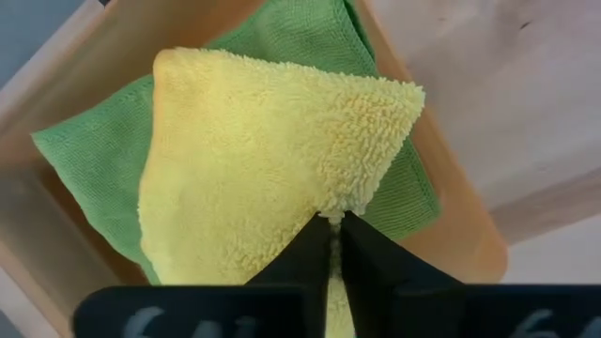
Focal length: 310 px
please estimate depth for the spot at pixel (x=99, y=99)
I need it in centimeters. 16.9 cm
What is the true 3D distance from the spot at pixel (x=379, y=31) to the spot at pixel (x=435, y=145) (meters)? 0.072 m
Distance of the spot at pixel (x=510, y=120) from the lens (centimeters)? 16.6 cm
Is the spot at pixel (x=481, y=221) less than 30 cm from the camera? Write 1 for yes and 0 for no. 1
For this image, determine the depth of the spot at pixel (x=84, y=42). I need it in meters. 0.136 m
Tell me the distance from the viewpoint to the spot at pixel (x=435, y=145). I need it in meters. 0.177 m
